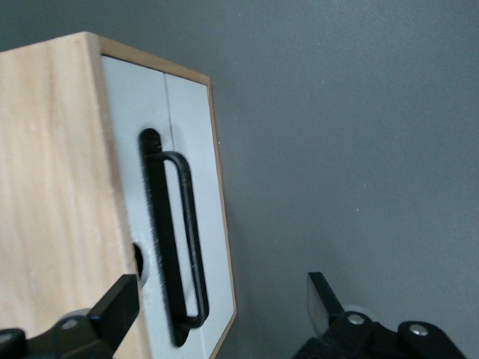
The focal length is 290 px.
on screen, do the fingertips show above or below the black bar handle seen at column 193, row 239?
below

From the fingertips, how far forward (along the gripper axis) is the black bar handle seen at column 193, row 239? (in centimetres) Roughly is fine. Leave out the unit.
9

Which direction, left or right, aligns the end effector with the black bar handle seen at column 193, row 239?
left

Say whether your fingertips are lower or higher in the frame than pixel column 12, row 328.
higher

